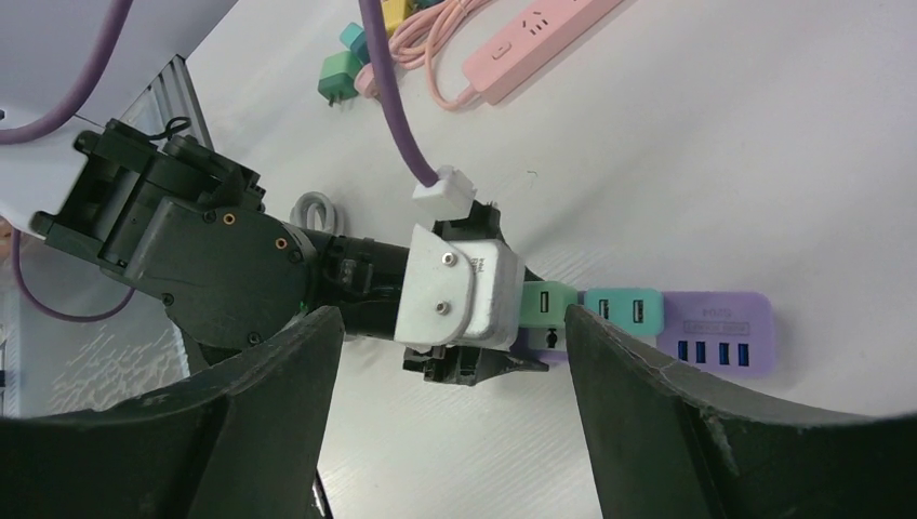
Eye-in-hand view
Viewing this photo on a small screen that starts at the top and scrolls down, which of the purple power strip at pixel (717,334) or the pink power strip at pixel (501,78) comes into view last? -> the purple power strip
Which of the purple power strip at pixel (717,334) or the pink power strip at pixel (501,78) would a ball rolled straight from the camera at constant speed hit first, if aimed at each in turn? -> the purple power strip
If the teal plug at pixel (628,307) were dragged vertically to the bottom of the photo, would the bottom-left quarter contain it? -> no
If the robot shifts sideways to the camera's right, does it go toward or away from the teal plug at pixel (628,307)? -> toward
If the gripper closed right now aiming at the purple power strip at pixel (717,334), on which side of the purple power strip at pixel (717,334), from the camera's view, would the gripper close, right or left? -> left
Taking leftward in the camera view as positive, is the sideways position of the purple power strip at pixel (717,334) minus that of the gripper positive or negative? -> negative
